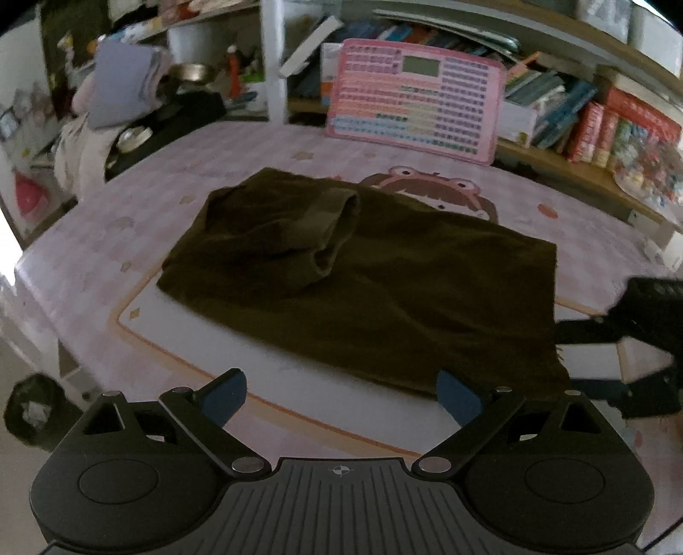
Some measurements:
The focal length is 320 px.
Q: Tell me the distance from the viewpoint to pixel (606,181). (Unit: mm) No need to be exact.
A: 454 mm
Q: Do you have the pink table mat in sight? True or false?
A: true
Q: Is distance camera to the brown garment at pixel (354,273) smaller than 400 mm? True or false?
A: true
Q: What's the z-distance of pixel (352,94) from the camera? (Unit: mm) No need to be exact.
A: 510 mm
